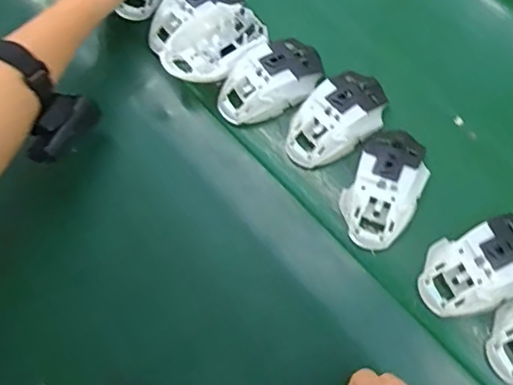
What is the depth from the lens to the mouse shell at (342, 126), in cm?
51.0
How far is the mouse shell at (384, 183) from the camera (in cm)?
48.0
